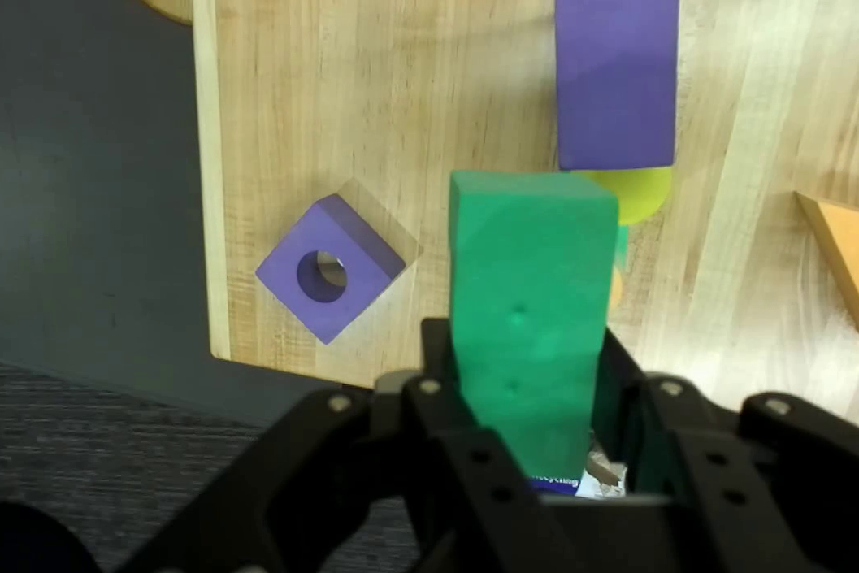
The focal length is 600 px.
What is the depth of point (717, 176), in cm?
36.5
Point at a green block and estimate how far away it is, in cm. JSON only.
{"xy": [531, 220], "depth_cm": 14.0}
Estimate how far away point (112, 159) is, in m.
1.673
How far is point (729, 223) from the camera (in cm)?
37.1
